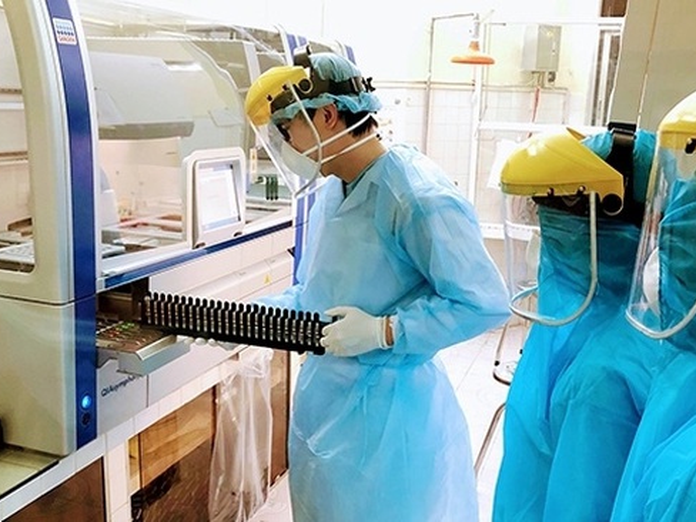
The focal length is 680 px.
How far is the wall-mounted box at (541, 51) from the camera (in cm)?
416.0
